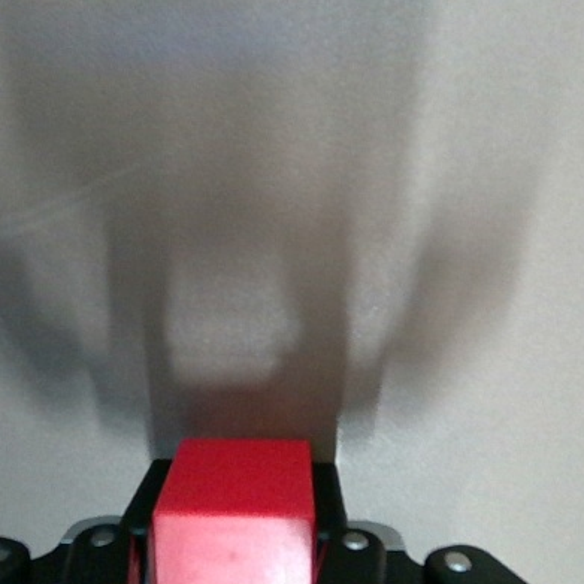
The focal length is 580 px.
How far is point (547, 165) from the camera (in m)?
0.125
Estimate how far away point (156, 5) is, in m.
0.114
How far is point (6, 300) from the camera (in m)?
0.140
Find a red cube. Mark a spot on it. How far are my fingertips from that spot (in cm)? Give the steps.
Where the fingertips would meet: pixel (243, 521), depth ≈ 16.4 cm
Red cube: pixel (233, 520), depth ≈ 11.4 cm
Ahead = object depth - fingertip depth = 11.4 - 16.4 = -5.0 cm
Right of the fingertips ≈ 0.1 cm
Down from the fingertips ≈ -1.9 cm
Total distance = sqrt(ahead^2 + right^2 + down^2) = sqrt((-5.0)^2 + 0.1^2 + (-1.9)^2) = 5.3 cm
